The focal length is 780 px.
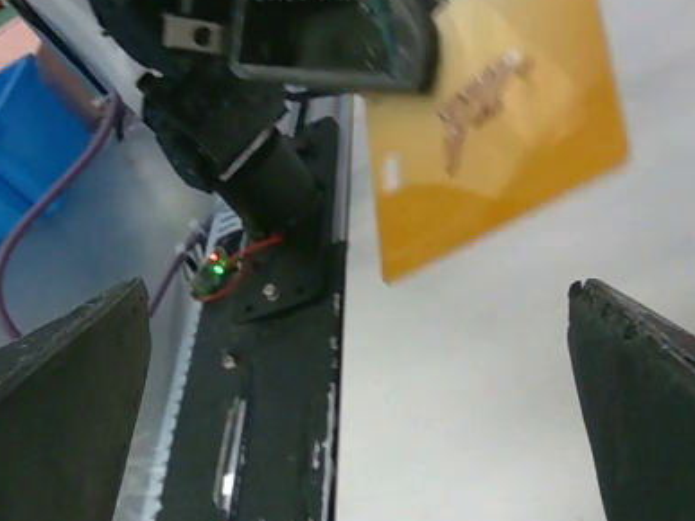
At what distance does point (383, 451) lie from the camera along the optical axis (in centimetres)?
40.9

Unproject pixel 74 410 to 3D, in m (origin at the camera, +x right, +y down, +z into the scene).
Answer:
(-0.039, 0.021, 0.112)

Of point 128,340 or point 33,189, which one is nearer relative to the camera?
point 128,340

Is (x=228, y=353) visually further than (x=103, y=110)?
No

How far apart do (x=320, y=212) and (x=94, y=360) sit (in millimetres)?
439

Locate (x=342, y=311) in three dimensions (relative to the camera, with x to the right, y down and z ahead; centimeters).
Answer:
(-0.3, 3.2, 49.5)

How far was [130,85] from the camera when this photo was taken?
476 mm

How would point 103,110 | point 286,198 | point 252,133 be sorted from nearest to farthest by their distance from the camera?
1. point 252,133
2. point 286,198
3. point 103,110

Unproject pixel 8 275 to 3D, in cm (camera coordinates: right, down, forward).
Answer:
(-33.5, 1.4, 77.6)

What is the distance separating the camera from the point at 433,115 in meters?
0.17

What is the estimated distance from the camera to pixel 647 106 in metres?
0.47

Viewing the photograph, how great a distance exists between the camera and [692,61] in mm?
472

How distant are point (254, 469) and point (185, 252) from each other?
0.751 ft

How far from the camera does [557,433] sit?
0.36 metres

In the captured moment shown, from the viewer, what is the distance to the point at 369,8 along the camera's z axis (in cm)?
18.4

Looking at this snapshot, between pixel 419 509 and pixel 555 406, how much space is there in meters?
0.08

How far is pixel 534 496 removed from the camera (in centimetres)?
34.9

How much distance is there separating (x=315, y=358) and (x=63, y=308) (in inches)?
11.87

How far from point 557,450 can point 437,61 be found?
0.797 ft

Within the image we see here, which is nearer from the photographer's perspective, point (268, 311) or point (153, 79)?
point (153, 79)

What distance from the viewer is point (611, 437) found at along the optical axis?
12.4 centimetres

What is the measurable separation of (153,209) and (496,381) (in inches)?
16.27

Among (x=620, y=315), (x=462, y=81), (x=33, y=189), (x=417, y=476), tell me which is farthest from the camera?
(x=33, y=189)
